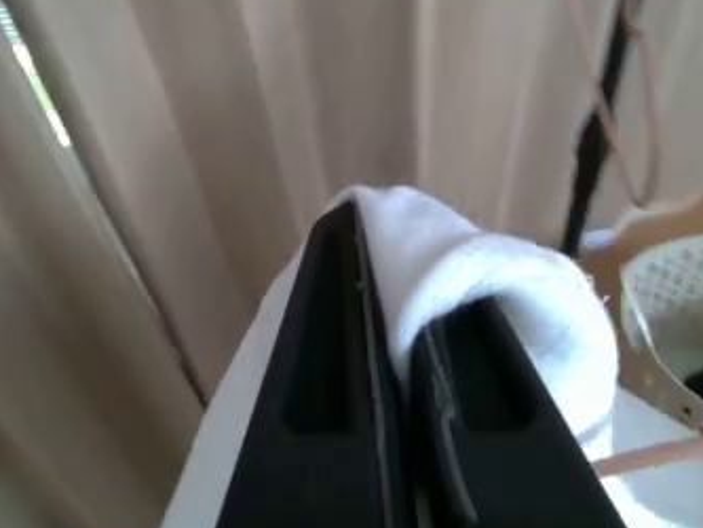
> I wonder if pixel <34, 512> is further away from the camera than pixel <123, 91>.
Yes.
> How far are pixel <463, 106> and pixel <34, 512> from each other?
Approximately 82.4 cm.
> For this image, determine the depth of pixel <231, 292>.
It's about 88.0 cm away.
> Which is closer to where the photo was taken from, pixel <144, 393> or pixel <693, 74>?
Pixel <144, 393> is closest.
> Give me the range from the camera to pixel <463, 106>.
About 87.5 cm.
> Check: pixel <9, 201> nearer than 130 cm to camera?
Yes.
